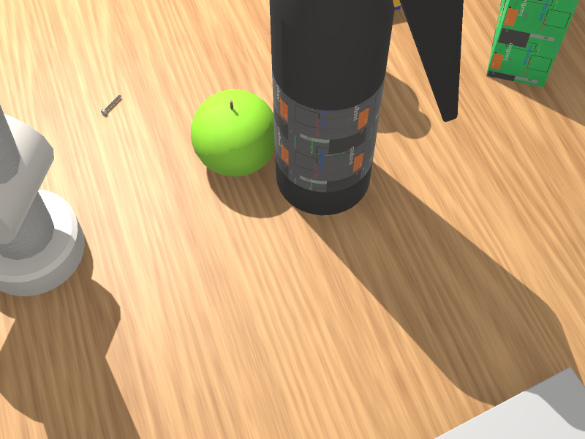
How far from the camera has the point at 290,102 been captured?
0.624m

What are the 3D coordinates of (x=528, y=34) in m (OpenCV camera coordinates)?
(0.219, -0.172, 0.765)

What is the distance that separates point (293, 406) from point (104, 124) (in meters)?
0.334

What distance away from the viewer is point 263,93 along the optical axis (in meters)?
0.818

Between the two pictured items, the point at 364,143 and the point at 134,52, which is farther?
the point at 134,52

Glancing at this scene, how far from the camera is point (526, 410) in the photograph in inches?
25.05

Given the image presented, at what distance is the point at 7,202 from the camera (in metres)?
0.598

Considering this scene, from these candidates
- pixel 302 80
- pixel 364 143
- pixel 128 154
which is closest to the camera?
pixel 302 80

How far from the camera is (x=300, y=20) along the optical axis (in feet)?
1.792

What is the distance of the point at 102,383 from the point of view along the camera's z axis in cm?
67.0

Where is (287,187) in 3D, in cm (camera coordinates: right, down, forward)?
(-0.4, -2.8, 73.5)

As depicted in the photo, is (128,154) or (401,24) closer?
(128,154)

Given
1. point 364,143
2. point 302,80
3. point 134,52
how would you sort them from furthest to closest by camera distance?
point 134,52
point 364,143
point 302,80

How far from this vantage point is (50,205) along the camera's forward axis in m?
0.713

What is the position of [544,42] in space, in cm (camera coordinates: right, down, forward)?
(23.5, -16.4, 76.9)

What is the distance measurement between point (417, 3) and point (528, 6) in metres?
0.496

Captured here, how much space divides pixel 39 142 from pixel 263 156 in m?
0.197

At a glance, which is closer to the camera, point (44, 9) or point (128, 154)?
point (128, 154)

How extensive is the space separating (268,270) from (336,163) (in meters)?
0.116

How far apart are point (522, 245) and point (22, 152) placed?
428 mm

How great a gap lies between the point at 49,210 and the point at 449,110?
0.450 meters

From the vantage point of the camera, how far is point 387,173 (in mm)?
771

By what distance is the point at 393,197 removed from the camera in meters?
0.757
